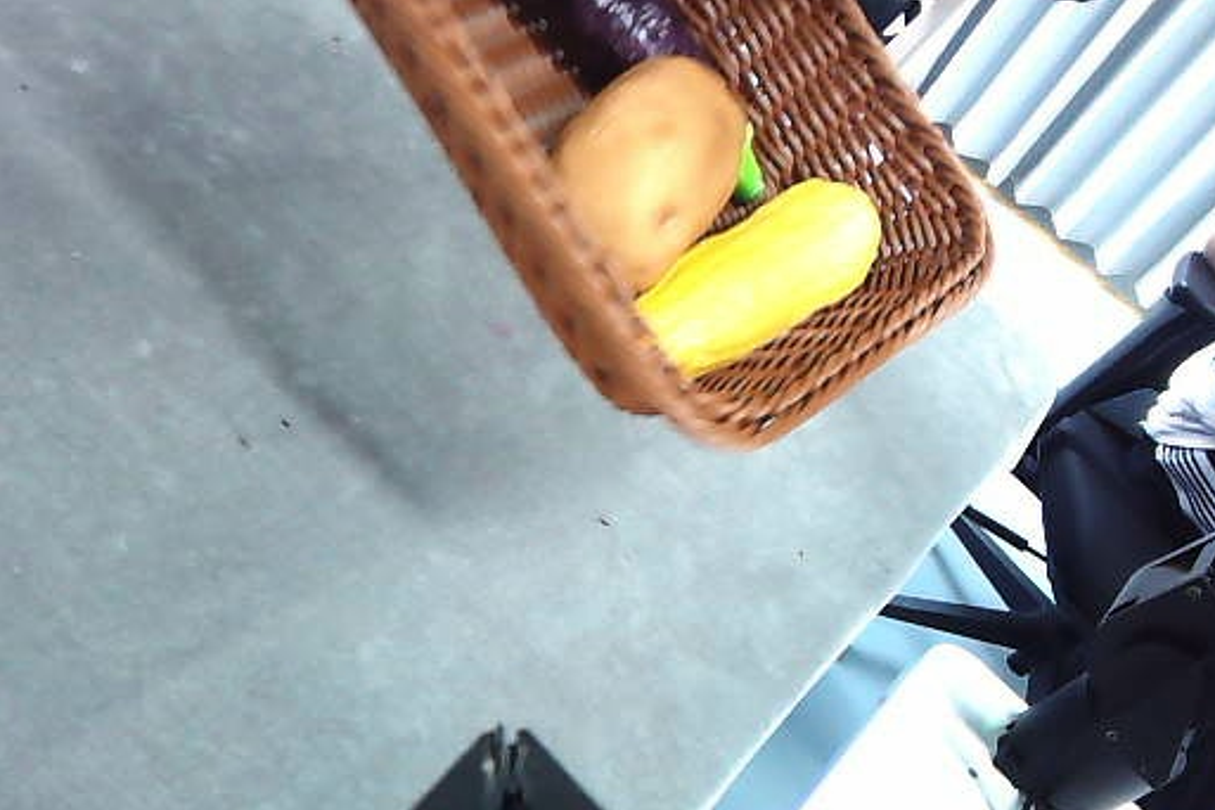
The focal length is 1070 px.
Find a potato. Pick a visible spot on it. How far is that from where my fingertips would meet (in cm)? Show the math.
Where the fingertips would meet: pixel (505, 765), depth ≈ 13.3 cm
Potato: pixel (647, 157), depth ≈ 41.5 cm
Forward = object depth − fingertip depth = 41.5 − 13.3 = 28.2 cm
Right of the fingertips ≈ 5.5 cm
Down from the fingertips ≈ -17.8 cm
Straight-line distance = √(forward² + right² + down²) = √(28.2² + 5.5² + (-17.8)²) = 33.8 cm
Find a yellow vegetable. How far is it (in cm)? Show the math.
Position in the image: (759, 275)
Edge pixels: (737, 225), (795, 323)
Apparent size = √((795 − 737)² + (323 − 225)²) = 114 px
True size ≈ 4.6 cm
Depth = focal length × true size ÷ apparent size = 1070 × 4.6 ÷ 114 = 43.2 cm
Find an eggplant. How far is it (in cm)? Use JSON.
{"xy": [600, 24], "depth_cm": 46.9}
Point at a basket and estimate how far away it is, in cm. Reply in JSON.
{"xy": [832, 110], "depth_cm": 49.8}
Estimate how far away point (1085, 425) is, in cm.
153.3
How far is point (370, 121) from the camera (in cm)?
65.8
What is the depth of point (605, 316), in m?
0.352
